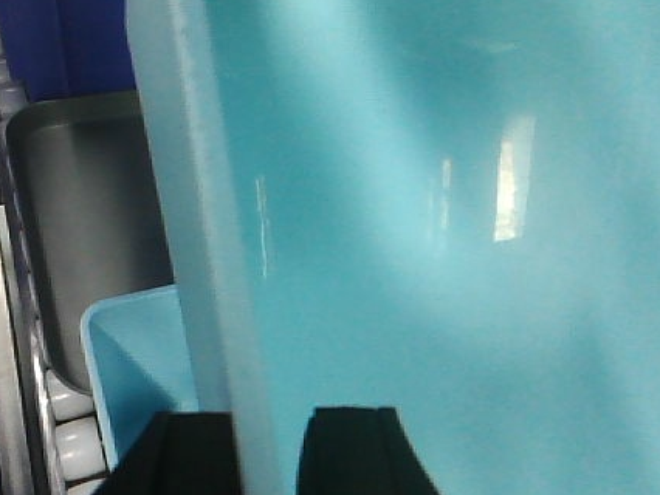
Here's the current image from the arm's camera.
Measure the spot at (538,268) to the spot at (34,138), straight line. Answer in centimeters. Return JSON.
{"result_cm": 42.4}
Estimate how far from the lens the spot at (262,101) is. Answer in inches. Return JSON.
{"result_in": 8.0}
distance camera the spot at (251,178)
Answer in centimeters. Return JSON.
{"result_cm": 20.3}
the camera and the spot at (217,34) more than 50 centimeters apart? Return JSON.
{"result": false}
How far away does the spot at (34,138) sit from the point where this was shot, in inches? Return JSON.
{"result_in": 21.0}
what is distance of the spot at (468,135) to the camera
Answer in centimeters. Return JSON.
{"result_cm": 21.4}
